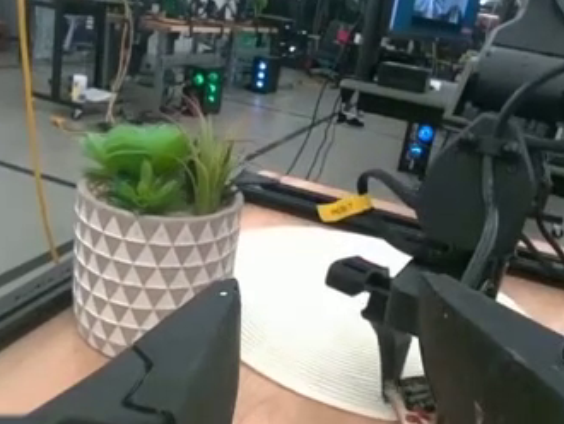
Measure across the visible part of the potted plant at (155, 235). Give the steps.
Physical span: about 11.9 cm
Edges: (75, 233), (235, 237)
Span in pixels = sqrt((235 - 75)^2 + (237 - 233)^2) = 160 px
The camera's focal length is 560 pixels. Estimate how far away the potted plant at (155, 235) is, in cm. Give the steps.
Distance = focal length * physical span / span in pixels = 560 * 11.9 / 160 = 41.6 cm
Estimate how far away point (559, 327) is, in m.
0.61
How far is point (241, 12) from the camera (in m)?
5.30
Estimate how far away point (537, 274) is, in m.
0.72
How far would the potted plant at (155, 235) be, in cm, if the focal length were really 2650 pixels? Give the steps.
Distance = focal length * physical span / span in pixels = 2650 * 11.9 / 160 = 197.1 cm
